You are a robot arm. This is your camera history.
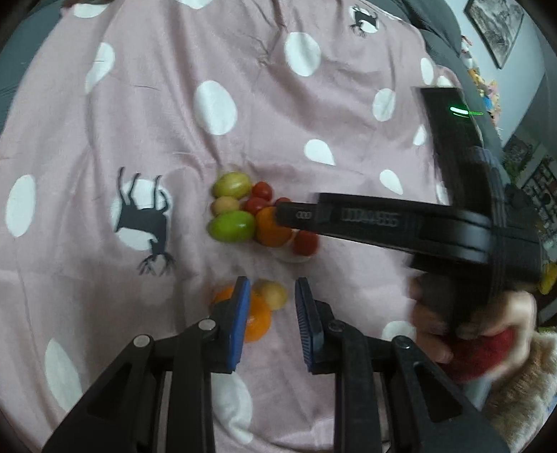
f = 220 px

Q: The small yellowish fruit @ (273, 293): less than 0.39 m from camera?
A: Yep.
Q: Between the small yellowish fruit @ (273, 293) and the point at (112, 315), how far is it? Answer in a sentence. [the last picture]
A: Measured in 3D, the distance from the point at (112, 315) to the small yellowish fruit @ (273, 293) is 0.141 m.
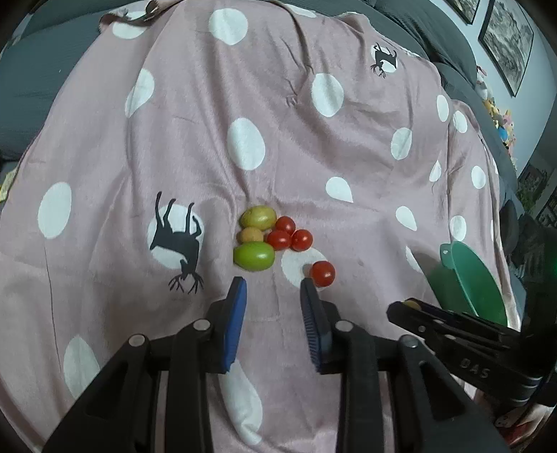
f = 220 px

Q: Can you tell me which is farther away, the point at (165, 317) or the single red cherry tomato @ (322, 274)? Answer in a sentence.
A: Measured from the camera, the farther of the point at (165, 317) and the single red cherry tomato @ (322, 274) is the single red cherry tomato @ (322, 274).
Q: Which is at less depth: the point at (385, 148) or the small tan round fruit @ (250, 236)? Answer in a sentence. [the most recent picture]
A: Comparing the point at (385, 148) with the small tan round fruit @ (250, 236), the nearer to the camera is the small tan round fruit @ (250, 236).
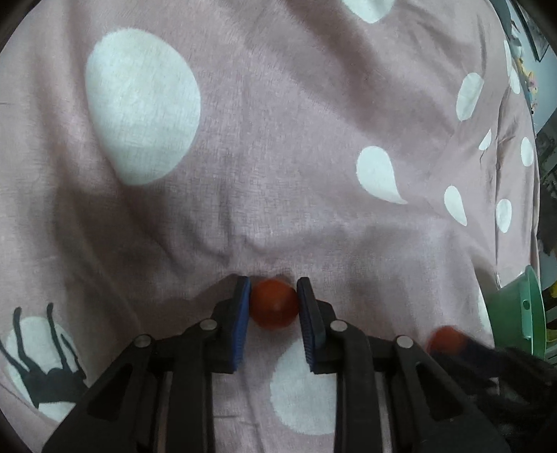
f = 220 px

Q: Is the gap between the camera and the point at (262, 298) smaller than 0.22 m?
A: Yep.
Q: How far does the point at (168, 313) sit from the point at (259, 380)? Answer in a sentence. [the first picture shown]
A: The actual distance between the point at (259, 380) and the point at (168, 313) is close to 0.090 m.
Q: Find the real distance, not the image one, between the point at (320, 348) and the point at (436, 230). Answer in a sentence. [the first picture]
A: The segment joining the point at (320, 348) and the point at (436, 230) has a length of 0.063 m.
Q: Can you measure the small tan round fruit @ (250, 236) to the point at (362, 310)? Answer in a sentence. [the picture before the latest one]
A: The distance from the small tan round fruit @ (250, 236) to the point at (362, 310) is 0.164 m.
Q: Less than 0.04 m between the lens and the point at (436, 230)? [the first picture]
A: Nope.
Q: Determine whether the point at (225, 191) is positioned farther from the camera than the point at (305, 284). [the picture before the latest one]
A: Yep.
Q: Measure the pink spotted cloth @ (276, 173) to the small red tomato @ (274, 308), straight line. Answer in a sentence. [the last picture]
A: The real-world distance between the pink spotted cloth @ (276, 173) and the small red tomato @ (274, 308) is approximately 0.072 m.
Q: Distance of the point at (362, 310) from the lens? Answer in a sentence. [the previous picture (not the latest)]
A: The distance from the camera to the point at (362, 310) is 0.243 m.
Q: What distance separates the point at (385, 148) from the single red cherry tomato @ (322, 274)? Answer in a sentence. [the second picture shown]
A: Going straight from the point at (385, 148) to the single red cherry tomato @ (322, 274) covers 0.293 m.
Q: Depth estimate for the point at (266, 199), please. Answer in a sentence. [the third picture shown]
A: The distance between the camera and the point at (266, 199) comes out to 0.115 m.
